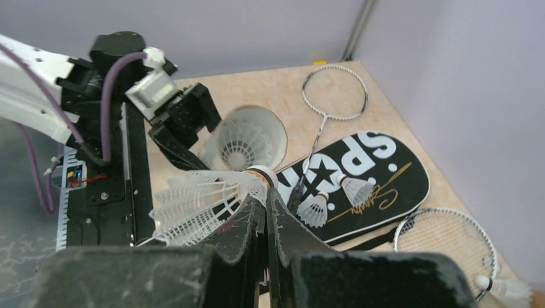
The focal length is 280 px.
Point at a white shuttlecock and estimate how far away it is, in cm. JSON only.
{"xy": [313, 206], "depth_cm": 59.4}
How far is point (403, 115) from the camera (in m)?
0.813
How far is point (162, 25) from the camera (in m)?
0.712
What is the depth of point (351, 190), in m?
0.598
